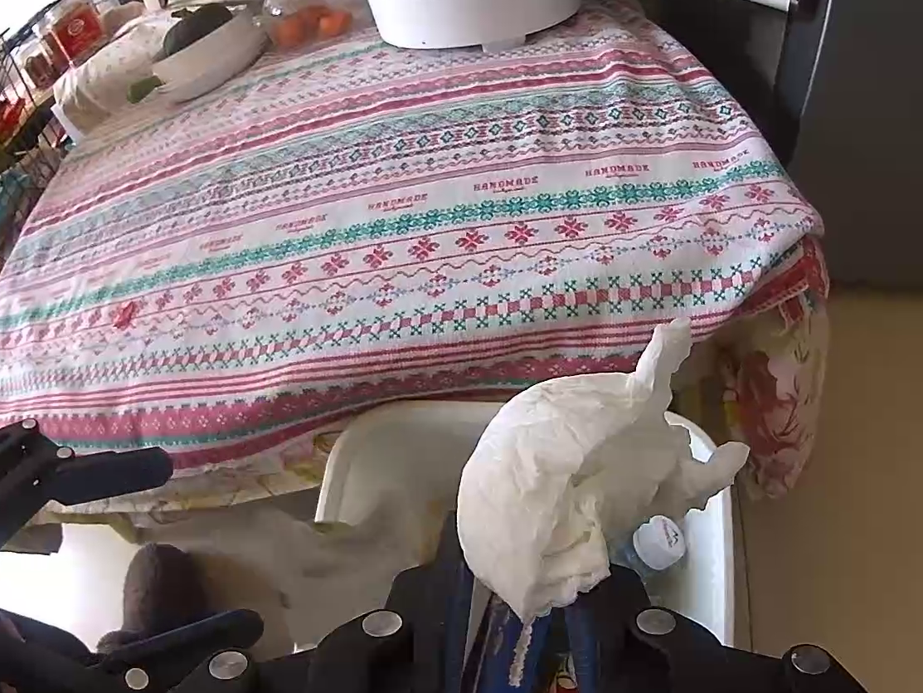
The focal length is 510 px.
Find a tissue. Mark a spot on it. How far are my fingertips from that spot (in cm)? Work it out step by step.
Where the fingertips would meet: at (520, 536), depth: about 12.9 cm
Tissue: at (583, 458), depth: about 9.3 cm
Ahead = object depth - fingertip depth = 9.3 - 12.9 = -3.6 cm
Right of the fingertips: about 1.1 cm
Down from the fingertips: about -2.5 cm
Distance = sqrt(ahead^2 + right^2 + down^2) = sqrt((-3.6)^2 + 1.1^2 + (-2.5)^2) = 4.5 cm
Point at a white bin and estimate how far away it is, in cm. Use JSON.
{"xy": [403, 455], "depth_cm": 31.6}
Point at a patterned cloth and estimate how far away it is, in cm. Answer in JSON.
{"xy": [366, 222], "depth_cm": 30.2}
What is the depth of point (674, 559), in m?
0.28
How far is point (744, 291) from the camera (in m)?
0.24
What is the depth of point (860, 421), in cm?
52.1
